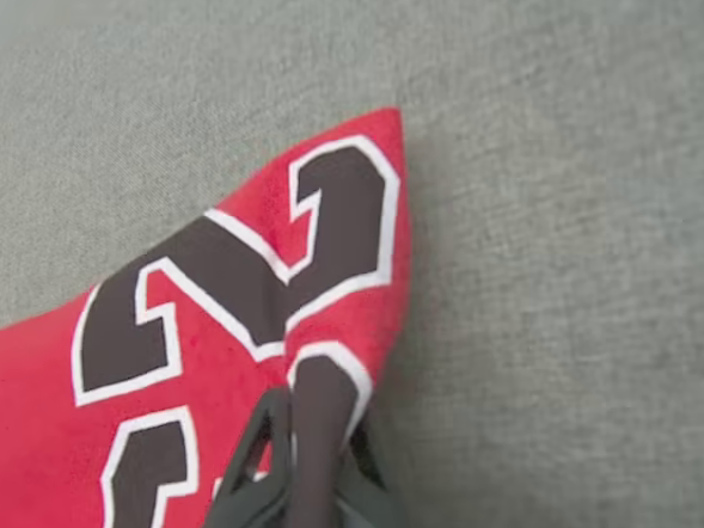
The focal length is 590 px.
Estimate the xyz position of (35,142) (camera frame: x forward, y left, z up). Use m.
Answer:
(0.243, 0.134, 0.052)

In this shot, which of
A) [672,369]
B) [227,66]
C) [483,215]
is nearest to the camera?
[672,369]

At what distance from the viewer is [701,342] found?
0.09 m

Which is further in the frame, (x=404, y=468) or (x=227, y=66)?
(x=227, y=66)

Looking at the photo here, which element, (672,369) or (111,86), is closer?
(672,369)

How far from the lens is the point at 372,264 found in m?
0.09

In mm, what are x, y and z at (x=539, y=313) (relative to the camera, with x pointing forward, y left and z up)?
(98, -30, -8)

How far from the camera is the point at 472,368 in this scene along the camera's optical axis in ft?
0.34

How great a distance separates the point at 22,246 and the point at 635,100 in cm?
21.3

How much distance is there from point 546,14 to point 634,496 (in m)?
0.08

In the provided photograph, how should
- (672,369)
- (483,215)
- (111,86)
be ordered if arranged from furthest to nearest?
1. (111,86)
2. (483,215)
3. (672,369)

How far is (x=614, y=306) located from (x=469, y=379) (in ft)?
0.08

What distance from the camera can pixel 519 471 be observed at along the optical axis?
9.5cm

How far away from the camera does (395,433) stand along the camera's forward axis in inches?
4.25

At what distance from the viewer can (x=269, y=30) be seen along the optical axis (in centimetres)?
16.3

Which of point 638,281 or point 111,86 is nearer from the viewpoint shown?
point 638,281

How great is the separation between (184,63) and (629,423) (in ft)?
0.52

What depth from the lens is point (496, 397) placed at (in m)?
0.10

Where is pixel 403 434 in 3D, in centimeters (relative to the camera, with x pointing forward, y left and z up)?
(10.7, -0.9, -3.1)

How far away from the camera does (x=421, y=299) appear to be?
11.1 cm

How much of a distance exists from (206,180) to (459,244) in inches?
3.17

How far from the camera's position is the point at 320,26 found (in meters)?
0.15
